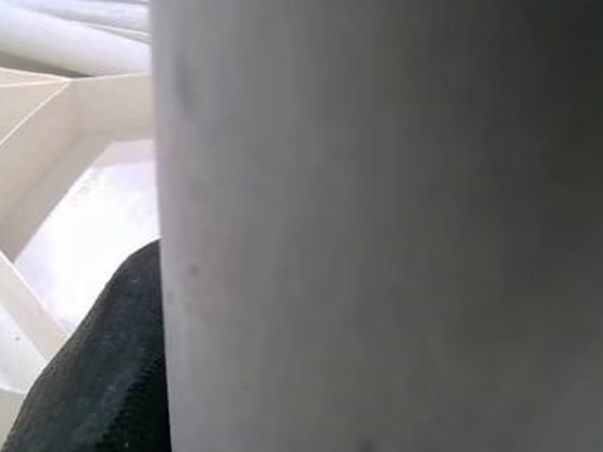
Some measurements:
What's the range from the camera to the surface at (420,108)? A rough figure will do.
4 centimetres
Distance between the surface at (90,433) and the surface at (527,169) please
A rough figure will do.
4 centimetres
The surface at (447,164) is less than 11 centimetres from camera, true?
yes
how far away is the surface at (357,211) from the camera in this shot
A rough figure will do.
5 centimetres
